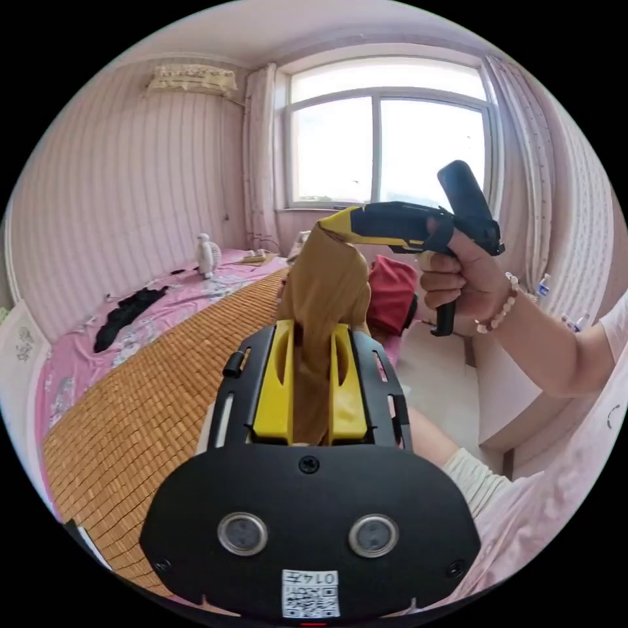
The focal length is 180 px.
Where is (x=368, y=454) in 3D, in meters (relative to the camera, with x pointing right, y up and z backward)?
(0.017, -0.042, -0.048)

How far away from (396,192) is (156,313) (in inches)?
83.75

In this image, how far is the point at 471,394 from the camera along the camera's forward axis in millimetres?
1043

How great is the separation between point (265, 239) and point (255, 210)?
0.368m

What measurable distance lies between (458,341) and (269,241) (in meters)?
2.288

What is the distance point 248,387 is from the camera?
0.074 metres

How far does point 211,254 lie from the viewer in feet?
3.758

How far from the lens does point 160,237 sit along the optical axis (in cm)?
126.9

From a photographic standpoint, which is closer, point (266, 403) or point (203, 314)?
point (266, 403)

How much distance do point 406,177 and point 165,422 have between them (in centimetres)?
222.2

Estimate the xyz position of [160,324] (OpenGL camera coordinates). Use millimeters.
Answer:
(-812, -17, -757)

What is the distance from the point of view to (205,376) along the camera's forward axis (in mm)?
532

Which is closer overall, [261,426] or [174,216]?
[261,426]

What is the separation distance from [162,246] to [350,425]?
6.909 feet

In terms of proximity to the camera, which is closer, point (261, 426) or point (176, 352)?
point (261, 426)

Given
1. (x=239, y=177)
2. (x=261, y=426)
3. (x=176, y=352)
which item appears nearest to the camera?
(x=261, y=426)

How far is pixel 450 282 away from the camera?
14.4cm

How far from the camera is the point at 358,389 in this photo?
77 millimetres

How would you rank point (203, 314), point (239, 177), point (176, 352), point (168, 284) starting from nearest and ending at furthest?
point (176, 352) < point (203, 314) < point (168, 284) < point (239, 177)

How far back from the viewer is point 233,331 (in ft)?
2.358

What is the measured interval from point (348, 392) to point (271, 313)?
785 millimetres

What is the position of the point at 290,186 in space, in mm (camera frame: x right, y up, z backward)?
(-304, 1587, -1828)

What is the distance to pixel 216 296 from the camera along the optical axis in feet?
3.194
